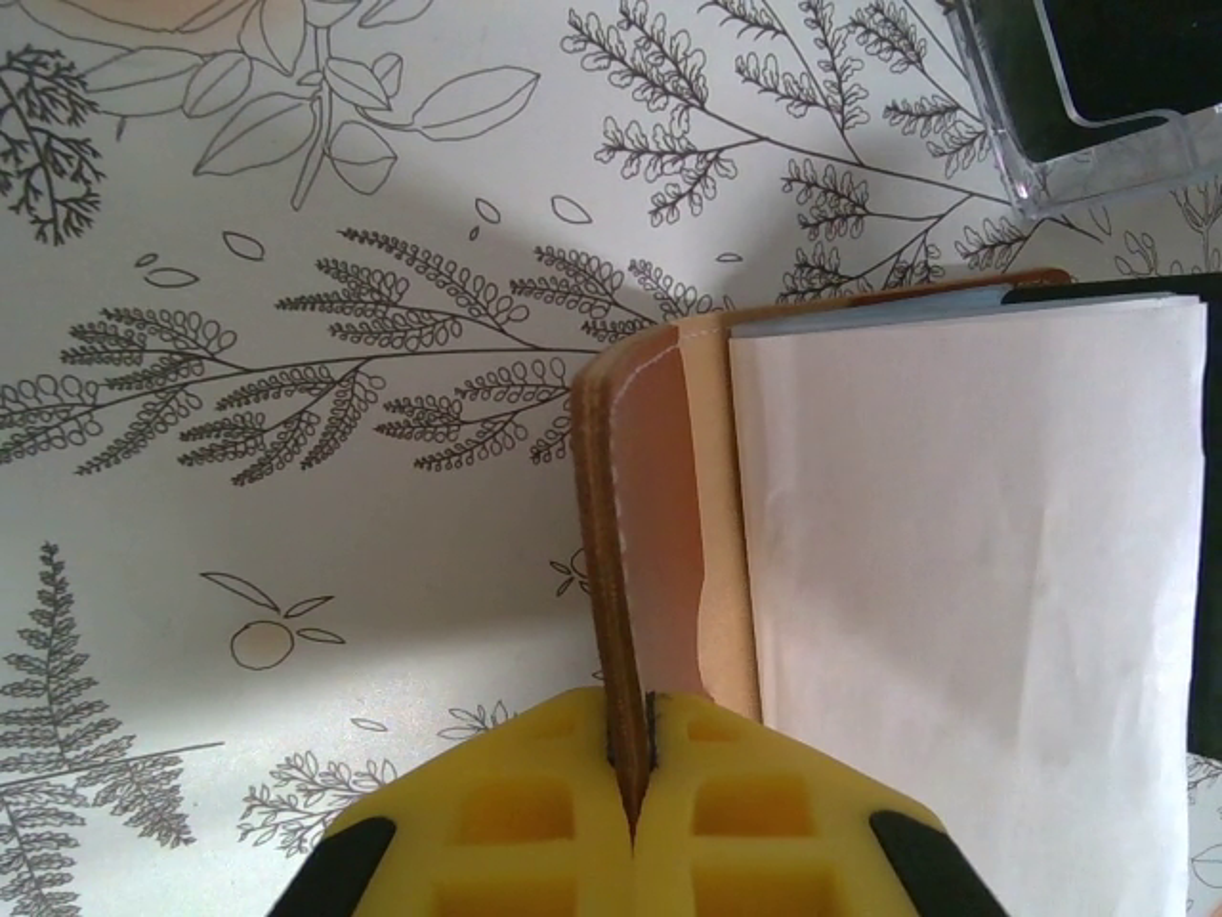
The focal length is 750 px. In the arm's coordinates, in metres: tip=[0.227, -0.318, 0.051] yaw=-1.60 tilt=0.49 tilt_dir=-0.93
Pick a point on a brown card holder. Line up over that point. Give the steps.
Brown card holder: at (655, 449)
Spot straight below the gripper: (545, 631)
Error right in the image ≈ 0.015 m
Error up in the image ≈ 0.031 m
Image right, in the arm's axes = (cos(yaw), sin(yaw)) = (cos(-1.60), sin(-1.60)) = (-0.029, -1.000)
Image up, in the arm's axes = (-sin(yaw), cos(yaw)) = (1.000, -0.029)
Move = error right * image right + error up * image up = 0.015 * (-0.029, -1.000) + 0.031 * (1.000, -0.029) = (0.031, -0.016) m
Goal = tip + move = (0.227, -0.318) + (0.031, -0.016) = (0.258, -0.334) m
Length of the move = sqrt(0.031^2 + (-0.016)^2) = 0.035 m
Already lined up (within 0.02 m)? 0.035 >= 0.02, so no
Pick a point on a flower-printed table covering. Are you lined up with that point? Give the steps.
Flower-printed table covering: at (325, 247)
Spot straight below the gripper: (545, 631)
Error right in the image ≈ -0.031 m
Error up in the image ≈ 0.063 m
Image right, in the arm's axes = (cos(yaw), sin(yaw)) = (cos(-1.60), sin(-1.60)) = (-0.029, -1.000)
Image up, in the arm's axes = (-sin(yaw), cos(yaw)) = (1.000, -0.029)
Move = error right * image right + error up * image up = -0.031 * (-0.029, -1.000) + 0.063 * (1.000, -0.029) = (0.064, 0.029) m
Goal = tip + move = (0.227, -0.318) + (0.064, 0.029) = (0.291, -0.289) m
Length of the move = sqrt(0.064^2 + 0.029^2) = 0.070 m
Lined up (within 0.02 m)? 0.070 >= 0.02, so no
